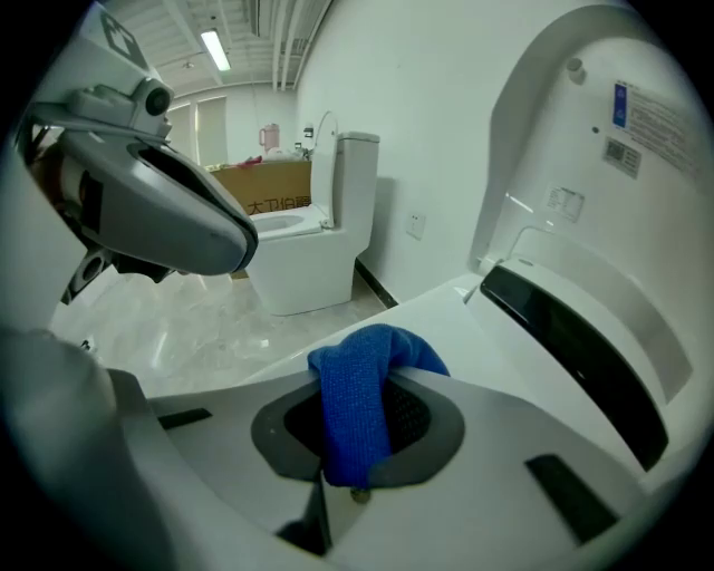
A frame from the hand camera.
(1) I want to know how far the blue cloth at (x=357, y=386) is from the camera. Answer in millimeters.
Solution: I'd estimate 64 mm.
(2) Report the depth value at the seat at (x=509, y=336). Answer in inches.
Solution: Approximately 4.9 in.
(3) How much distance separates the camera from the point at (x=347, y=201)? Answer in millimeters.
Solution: Roughly 552 mm from the viewpoint.
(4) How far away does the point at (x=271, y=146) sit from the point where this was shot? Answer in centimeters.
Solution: I'd estimate 79.0 cm.
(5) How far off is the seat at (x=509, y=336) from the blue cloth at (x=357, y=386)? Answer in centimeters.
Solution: I'd say 15.6 cm.
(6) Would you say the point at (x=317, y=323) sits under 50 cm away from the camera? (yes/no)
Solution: no
